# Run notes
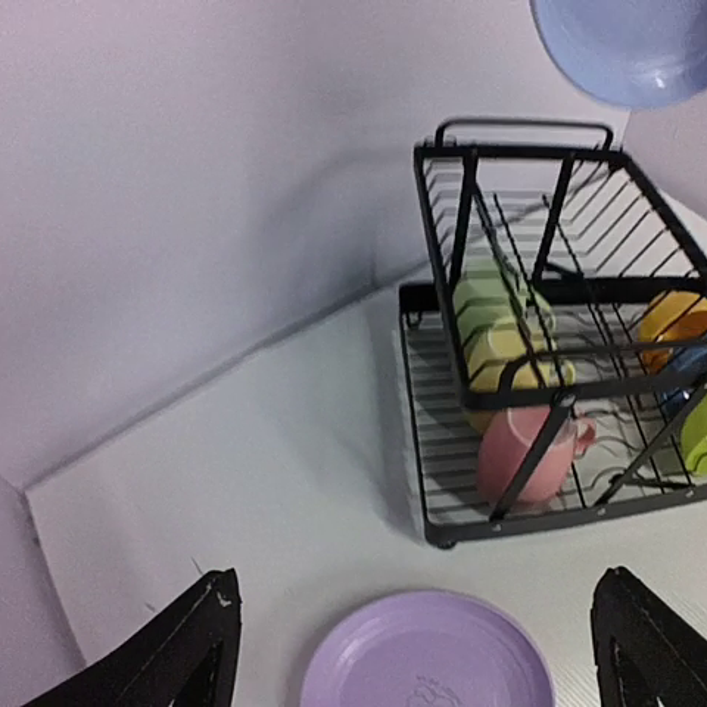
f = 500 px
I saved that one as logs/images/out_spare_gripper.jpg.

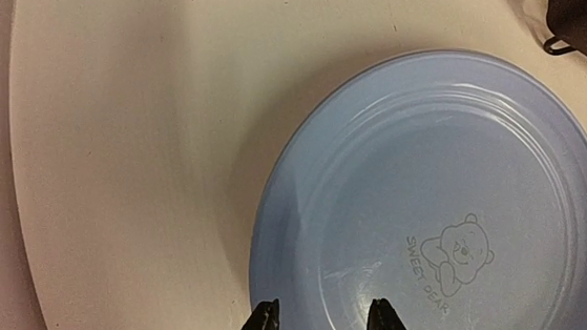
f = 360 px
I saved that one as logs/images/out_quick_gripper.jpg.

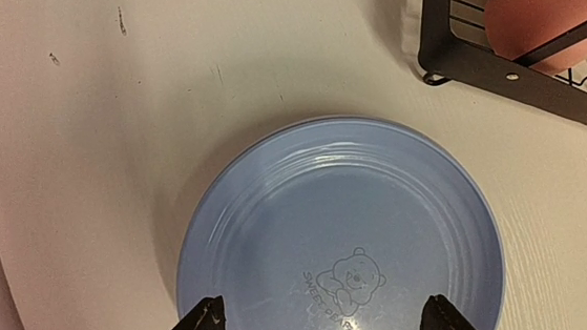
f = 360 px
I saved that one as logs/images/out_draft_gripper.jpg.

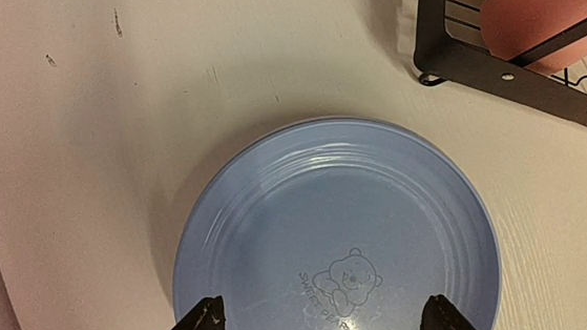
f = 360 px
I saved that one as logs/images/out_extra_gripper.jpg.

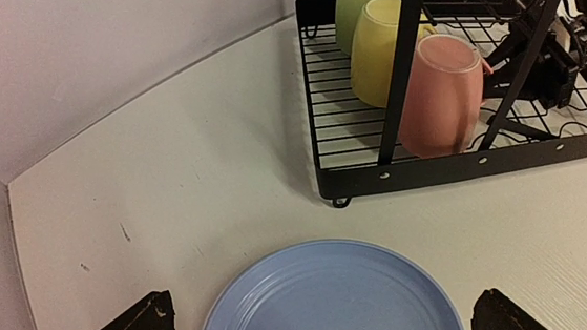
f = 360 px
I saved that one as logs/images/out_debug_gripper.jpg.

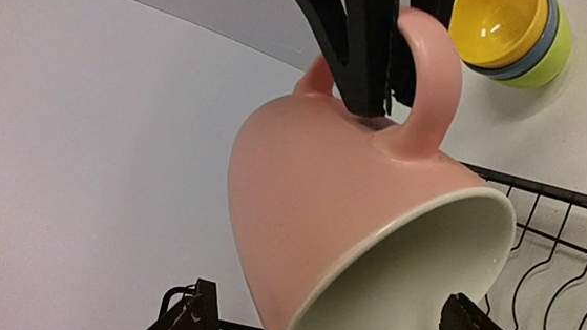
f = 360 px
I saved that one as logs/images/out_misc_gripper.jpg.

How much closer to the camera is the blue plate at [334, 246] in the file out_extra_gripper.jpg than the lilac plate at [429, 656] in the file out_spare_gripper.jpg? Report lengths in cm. 14.7 cm
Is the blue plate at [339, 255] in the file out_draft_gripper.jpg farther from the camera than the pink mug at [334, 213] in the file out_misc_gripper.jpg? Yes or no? yes
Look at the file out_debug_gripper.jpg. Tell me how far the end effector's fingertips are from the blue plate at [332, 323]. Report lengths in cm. ~19.6 cm
